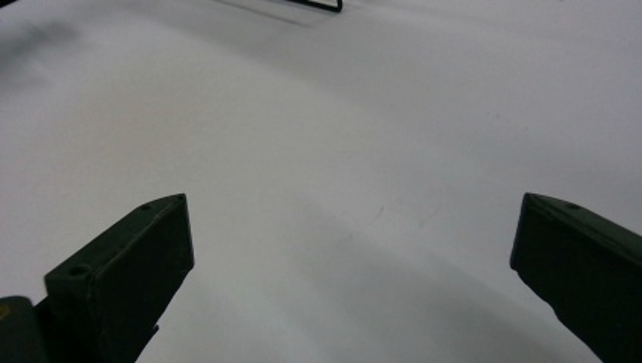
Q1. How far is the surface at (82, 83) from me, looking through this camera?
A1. Its depth is about 0.282 m.

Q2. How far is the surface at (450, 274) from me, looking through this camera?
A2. Its depth is about 0.128 m.

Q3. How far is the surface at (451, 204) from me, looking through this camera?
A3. Its depth is about 0.145 m.

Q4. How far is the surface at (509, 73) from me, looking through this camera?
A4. Its depth is about 0.186 m.

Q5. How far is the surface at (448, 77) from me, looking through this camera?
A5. Its depth is about 0.194 m.

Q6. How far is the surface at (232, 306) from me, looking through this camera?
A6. Its depth is about 0.137 m.

